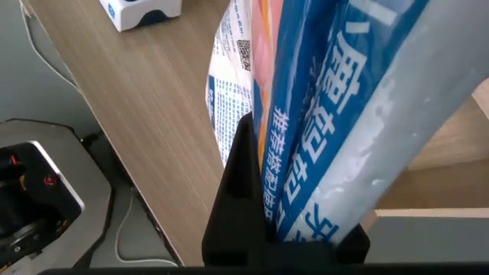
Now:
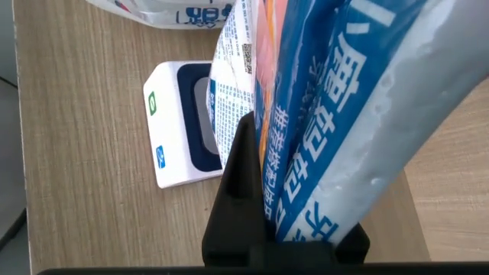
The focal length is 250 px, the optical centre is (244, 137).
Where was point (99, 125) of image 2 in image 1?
[83, 14]
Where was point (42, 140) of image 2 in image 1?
[59, 25]
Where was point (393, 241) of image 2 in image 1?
hidden
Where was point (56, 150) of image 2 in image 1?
[67, 28]
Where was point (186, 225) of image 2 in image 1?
[150, 55]
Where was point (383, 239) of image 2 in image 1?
hidden
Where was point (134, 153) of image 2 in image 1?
[107, 24]
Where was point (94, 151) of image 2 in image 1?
[86, 26]
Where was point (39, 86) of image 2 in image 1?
[45, 0]
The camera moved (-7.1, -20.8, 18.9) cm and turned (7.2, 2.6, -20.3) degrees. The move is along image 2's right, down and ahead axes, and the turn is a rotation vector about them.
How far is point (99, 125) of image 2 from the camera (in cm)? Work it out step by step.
In image 1: (83, 14)
Lens distortion: small
Without the rotation = (83, 14) rotated by (-7.2, -2.6, 20.3) degrees = (124, 1)
Shift in y = 1 - 125 = -124 px
Pixels from centre = 1 - 137 = -136 px
Depth = (focal length * move down - pixels from centre * move ahead) / shift = (250 * (-20.8) - (-136) * 18.9) / (-124) = (-5200 - (-2570.4)) / (-124) = -2629.6 / (-124) = 21.2 cm
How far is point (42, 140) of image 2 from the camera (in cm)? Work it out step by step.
In image 1: (59, 25)
Lens distortion: small
Without the rotation = (59, 25) rotated by (-7.2, -2.6, 20.3) degrees = (97, 1)
Shift in y = 1 - 140 = -139 px
Pixels from centre = 1 - 137 = -136 px
Depth = (focal length * move down - pixels from centre * move ahead) / shift = (250 * (-20.8) - (-136) * 18.9) / (-139) = (-5200 - (-2570.4)) / (-139) = -2629.6 / (-139) = 18.9 cm
